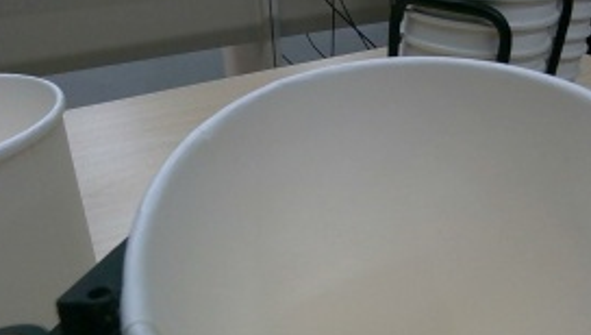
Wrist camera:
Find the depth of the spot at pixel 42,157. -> 184mm.
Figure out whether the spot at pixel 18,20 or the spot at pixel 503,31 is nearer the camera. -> The spot at pixel 503,31.
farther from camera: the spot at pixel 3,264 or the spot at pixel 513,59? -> The spot at pixel 513,59.
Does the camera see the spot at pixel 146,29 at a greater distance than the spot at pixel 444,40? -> Yes.
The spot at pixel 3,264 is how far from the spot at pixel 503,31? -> 233mm.
